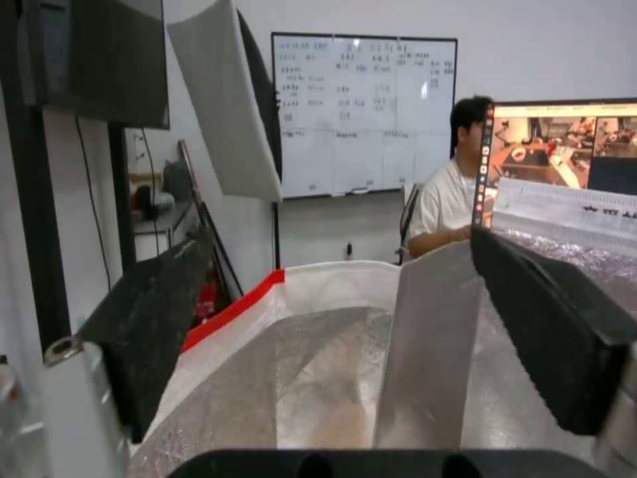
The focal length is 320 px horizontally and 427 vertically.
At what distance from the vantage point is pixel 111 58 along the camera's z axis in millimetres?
833

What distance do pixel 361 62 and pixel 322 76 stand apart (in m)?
0.336

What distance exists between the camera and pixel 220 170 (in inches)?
71.07

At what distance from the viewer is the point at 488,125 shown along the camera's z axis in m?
1.215

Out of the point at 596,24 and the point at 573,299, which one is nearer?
the point at 573,299

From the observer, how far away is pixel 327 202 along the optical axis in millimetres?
2953

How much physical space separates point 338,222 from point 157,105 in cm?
199.2

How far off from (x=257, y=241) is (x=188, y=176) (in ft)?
2.318

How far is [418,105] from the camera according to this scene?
2.844 metres

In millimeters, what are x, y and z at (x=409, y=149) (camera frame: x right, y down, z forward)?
(799, -591, 2919)

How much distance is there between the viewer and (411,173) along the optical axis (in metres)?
2.952

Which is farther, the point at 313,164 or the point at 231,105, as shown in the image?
the point at 313,164

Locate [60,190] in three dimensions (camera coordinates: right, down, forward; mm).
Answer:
(-696, -93, 862)

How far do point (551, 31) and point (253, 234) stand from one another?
303.5 cm

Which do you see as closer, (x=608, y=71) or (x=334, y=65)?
(x=334, y=65)

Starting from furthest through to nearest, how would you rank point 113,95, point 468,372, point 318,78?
point 318,78, point 113,95, point 468,372

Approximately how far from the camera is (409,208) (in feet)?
6.470

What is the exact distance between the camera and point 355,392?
1.106ft

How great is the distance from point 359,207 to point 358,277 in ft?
9.125

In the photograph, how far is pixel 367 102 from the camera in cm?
271.9

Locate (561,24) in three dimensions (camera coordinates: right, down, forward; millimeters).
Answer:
(2205, -1458, 2960)

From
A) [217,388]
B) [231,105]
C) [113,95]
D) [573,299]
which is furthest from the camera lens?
[231,105]

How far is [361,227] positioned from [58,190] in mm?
2482
